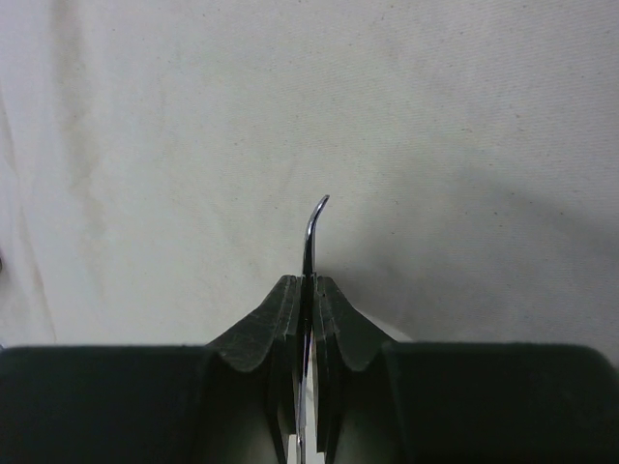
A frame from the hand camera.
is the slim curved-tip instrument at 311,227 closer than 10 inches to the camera yep
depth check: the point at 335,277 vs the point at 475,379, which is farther point at 335,277
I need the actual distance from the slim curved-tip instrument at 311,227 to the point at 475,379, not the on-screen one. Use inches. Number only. 4.2
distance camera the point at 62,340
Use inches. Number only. 13.2
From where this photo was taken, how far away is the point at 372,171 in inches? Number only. 4.7
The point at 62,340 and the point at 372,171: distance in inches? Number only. 13.5
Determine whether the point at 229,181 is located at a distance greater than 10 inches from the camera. nope
